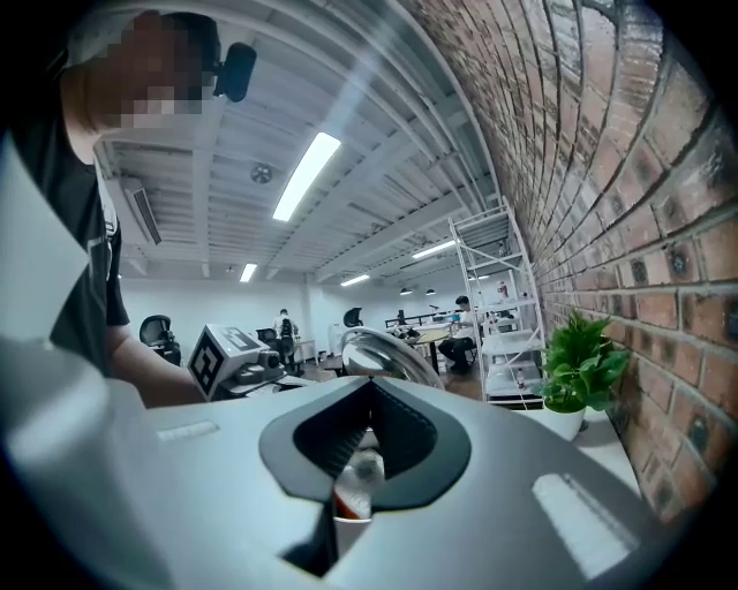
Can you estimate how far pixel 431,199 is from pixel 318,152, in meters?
roughly 2.324 m

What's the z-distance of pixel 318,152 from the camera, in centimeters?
Depth: 108.2 cm.

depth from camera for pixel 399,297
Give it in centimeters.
Its depth is about 471.4 cm.

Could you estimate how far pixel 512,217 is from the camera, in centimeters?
Its depth is about 120.3 cm.

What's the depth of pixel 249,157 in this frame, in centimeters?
The camera is 138.4 cm from pixel 249,157.

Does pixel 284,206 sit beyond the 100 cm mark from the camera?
Yes.

